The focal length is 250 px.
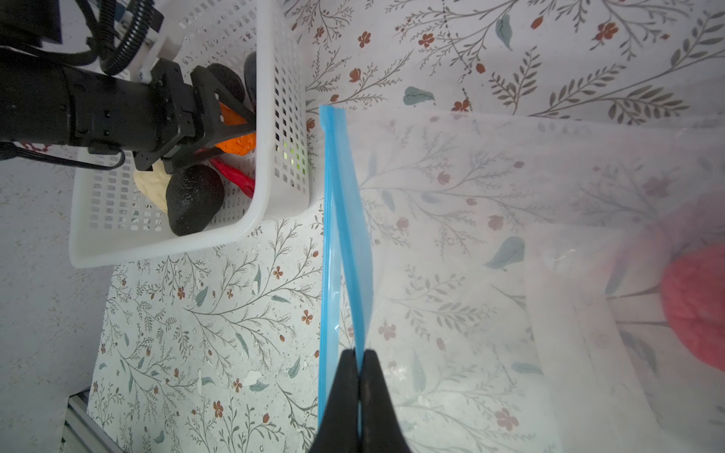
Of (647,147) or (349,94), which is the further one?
(349,94)

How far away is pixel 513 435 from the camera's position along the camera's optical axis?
184 mm

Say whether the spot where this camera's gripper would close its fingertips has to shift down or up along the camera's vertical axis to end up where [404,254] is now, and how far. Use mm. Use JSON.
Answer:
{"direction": "up", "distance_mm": 21}

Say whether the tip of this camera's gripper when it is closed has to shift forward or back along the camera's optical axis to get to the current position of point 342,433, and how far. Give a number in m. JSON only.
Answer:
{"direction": "back", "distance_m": 0.035}

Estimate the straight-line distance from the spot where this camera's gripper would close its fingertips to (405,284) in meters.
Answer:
0.144

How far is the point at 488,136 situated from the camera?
0.216m

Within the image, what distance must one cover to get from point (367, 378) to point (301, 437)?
0.256 metres

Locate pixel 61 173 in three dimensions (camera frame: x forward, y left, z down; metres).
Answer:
(0.472, 0.560, -0.082)

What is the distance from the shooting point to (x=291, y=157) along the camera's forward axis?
235 millimetres

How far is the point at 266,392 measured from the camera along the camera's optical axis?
287 millimetres

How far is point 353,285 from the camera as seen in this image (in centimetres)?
8.8

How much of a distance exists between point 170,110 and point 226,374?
0.948ft

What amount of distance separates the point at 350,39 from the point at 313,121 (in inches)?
3.86

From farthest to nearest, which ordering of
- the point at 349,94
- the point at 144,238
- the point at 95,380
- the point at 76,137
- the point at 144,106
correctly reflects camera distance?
1. the point at 95,380
2. the point at 144,238
3. the point at 349,94
4. the point at 144,106
5. the point at 76,137

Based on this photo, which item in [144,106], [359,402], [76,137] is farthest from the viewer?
[144,106]

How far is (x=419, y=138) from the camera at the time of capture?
24.3cm

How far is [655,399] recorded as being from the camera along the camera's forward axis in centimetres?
15.6

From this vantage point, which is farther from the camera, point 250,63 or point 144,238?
point 144,238

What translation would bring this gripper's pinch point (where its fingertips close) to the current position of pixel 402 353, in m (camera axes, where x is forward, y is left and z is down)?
(0.132, -0.039, 0.061)

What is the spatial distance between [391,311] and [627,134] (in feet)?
0.709

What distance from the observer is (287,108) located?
234mm

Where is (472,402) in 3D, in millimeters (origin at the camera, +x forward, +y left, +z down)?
(198, -88, 134)

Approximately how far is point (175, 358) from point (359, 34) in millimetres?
478

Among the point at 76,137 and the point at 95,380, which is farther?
the point at 95,380

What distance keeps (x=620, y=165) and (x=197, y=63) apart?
1.504 feet

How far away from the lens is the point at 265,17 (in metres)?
0.202

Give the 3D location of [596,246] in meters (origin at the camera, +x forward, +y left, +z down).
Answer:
(0.176, -0.165, 0.017)
